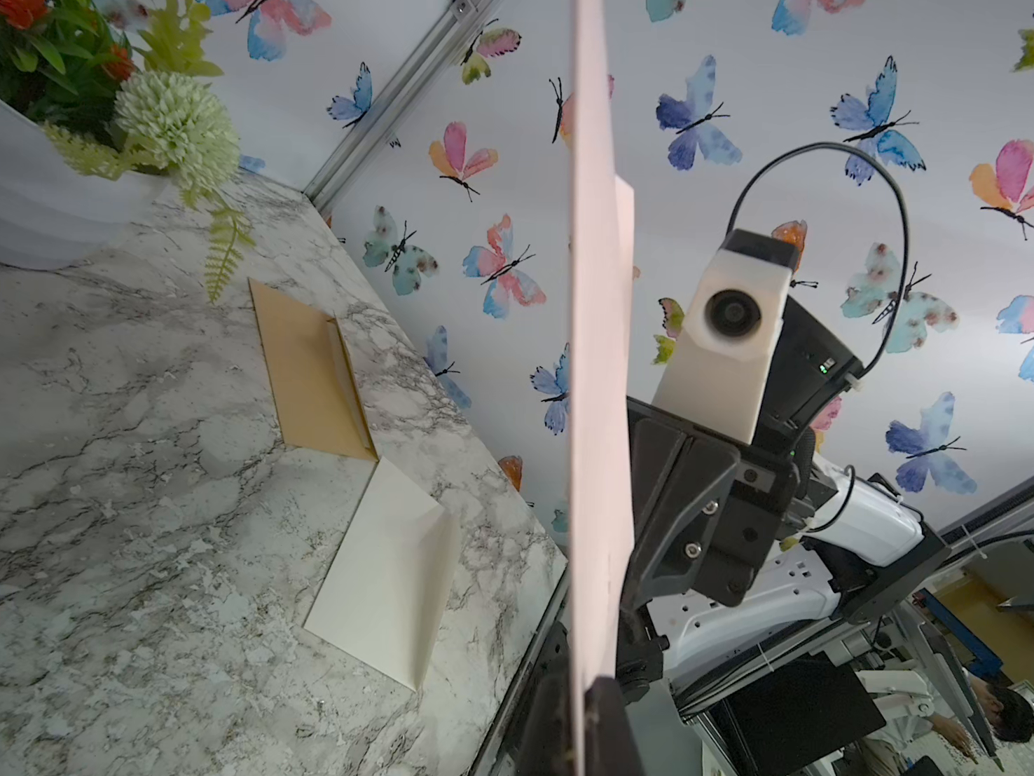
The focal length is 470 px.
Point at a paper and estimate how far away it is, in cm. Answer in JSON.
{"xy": [376, 611], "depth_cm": 42.4}
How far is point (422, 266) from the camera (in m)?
0.84
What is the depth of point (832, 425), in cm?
72.5
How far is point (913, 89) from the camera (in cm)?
63.1
